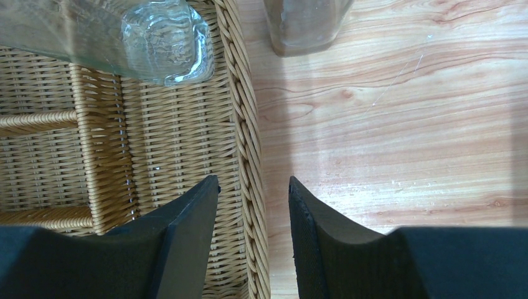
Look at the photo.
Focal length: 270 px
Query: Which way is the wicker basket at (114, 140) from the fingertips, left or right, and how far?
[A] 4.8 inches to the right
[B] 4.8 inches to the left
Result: [B]
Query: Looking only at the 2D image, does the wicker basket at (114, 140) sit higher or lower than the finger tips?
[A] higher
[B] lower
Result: [A]
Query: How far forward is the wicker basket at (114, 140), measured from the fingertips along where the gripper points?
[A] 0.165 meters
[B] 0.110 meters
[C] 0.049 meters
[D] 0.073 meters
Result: [D]
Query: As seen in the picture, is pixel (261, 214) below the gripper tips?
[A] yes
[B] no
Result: [A]
